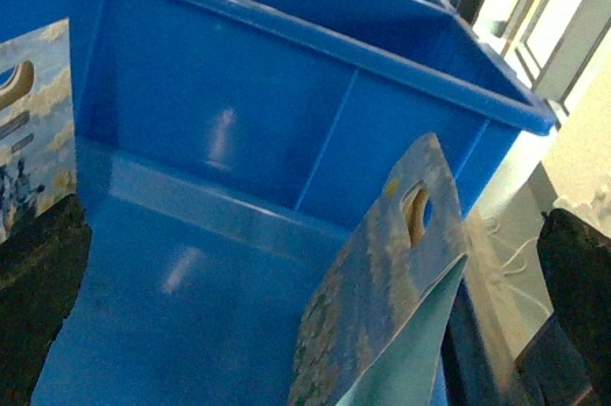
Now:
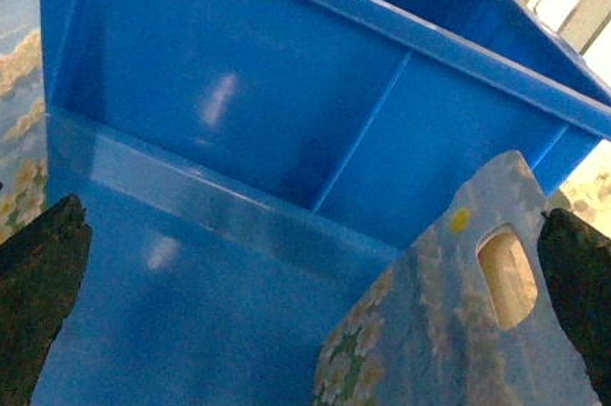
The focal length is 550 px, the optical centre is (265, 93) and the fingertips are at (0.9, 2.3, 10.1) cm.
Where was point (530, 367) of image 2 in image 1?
[422, 263]
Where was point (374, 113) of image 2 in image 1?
[334, 123]
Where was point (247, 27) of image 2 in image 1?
[233, 62]
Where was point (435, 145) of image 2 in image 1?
[387, 147]
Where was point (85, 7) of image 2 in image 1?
[100, 52]
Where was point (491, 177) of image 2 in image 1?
[413, 153]
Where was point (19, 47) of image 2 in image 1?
[56, 79]
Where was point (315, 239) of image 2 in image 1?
[298, 231]
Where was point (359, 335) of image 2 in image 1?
[327, 291]
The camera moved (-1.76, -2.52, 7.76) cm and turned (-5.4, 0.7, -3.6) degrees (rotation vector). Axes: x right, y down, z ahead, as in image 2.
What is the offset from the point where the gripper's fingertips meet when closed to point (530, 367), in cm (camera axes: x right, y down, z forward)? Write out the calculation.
Same point in image 1: (422, 263)
Lens distortion: small
Corrected for the turn = (422, 263) rotated by (5.4, -0.7, 3.6) degrees = (402, 216)
Disparity in y = 216 − 367 = -151 px
Pixels from centre = 216 − 93 = 123 px
Depth = (focal length × move down − pixels from centre × move ahead) ÷ disparity = (550 × (-2.52) − 123 × 7.76) ÷ (-151) = (-1386 − 954.48) ÷ (-151) = -2340.48 ÷ (-151) = 15.5 cm
Right of the camera = (x − centre x) × depth ÷ focal length = (530 − 265) × 15.5 ÷ 550 = 7.5 cm
Down from the camera = (y − centre y) × depth ÷ focal length = (367 − 93) × 15.5 ÷ 550 = 7.7 cm
From the fingertips = (right, down, depth) − fingertips = (7.5, 7.7, 15.5) − (0.9, 2.3, 10.1) = (6.6, 5.4, 5.4) cm
If I closed now, would that point be between the fingertips? no
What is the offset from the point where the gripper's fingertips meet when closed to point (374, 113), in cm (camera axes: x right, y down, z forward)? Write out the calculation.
Same point in image 1: (334, 123)
Lens distortion: small
Corrected for the turn = (334, 123) rotated by (5.4, -0.7, 3.6) degrees = (327, 75)
Disparity in x = 327 − 374 = -47 px
Pixels from centre = 327 − 265 = 62 px
Depth = (focal length × move right − pixels from centre × move ahead) ÷ disparity = (550 × (-1.76) − 62 × 7.76) ÷ (-47) = (-968 − 481.12) ÷ (-47) = -1449.12 ÷ (-47) = 30.8 cm
Right of the camera = (x − centre x) × depth ÷ focal length = (374 − 265) × 30.8 ÷ 550 = 6.1 cm
Down from the camera = (y − centre y) × depth ÷ focal length = (113 − 93) × 30.8 ÷ 550 = 1.1 cm
From the fingertips = (right, down, depth) − fingertips = (6.1, 1.1, 30.8) − (0.9, 2.3, 10.1) = (5.2, -1.2, 20.7) cm
If I closed now, would that point be between the fingertips? no
